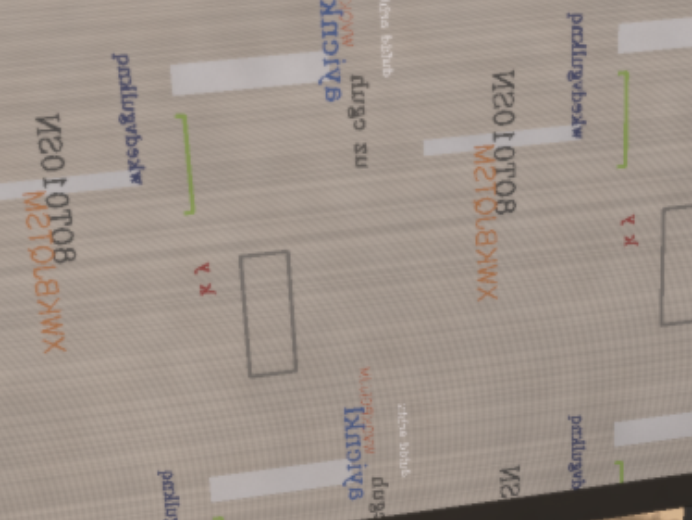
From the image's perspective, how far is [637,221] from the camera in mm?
417

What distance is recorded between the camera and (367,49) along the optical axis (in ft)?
1.272

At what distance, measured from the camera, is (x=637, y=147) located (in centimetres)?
40.9

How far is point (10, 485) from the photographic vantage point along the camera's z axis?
1.354 feet

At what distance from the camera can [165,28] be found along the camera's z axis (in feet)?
1.238

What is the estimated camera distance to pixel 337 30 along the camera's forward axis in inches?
15.15

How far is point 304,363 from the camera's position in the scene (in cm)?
41.5

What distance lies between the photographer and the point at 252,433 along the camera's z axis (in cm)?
42.0

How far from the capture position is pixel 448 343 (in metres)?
0.420
